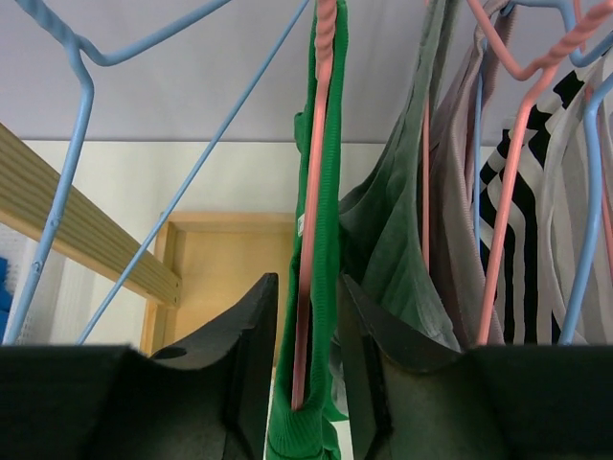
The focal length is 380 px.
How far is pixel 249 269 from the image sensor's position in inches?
22.99

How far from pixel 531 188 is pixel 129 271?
1.268 ft

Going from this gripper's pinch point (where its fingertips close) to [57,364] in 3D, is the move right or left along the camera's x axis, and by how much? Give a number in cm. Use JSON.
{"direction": "left", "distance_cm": 2.1}

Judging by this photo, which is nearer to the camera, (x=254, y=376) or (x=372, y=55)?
(x=254, y=376)

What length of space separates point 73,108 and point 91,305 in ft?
1.004

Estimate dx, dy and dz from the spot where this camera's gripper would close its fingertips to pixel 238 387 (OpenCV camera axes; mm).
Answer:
(-11, 9, -81)

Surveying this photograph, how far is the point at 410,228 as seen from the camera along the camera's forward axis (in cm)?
25.5

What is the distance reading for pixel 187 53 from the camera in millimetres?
485

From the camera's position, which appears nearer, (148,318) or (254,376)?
(254,376)

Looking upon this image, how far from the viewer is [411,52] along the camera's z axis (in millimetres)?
494

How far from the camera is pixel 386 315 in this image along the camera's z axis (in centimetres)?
10.0

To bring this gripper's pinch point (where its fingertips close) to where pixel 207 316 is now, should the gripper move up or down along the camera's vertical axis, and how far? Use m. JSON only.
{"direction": "down", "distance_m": 0.103}

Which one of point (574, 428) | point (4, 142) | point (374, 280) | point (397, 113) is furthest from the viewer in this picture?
point (397, 113)

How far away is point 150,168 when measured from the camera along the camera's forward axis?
2.118 feet

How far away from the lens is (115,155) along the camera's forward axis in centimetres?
65.0

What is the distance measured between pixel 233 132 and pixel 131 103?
0.537 feet

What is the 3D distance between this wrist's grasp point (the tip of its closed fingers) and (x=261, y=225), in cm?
44.1

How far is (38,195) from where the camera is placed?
239 millimetres

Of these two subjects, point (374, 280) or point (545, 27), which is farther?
point (545, 27)

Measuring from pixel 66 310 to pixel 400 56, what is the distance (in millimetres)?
601

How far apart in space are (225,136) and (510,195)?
1.907 feet

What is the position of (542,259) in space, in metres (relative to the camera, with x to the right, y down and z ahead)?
(0.194, 0.021, 0.310)

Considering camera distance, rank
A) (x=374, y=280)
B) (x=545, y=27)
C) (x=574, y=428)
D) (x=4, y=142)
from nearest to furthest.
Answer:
(x=574, y=428), (x=4, y=142), (x=374, y=280), (x=545, y=27)

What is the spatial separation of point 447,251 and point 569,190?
143 mm

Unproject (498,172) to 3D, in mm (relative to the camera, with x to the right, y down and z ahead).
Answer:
(176, -57, 349)

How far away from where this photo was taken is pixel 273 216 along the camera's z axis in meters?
0.573

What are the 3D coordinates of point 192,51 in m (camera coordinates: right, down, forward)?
(-0.153, -0.237, 0.482)
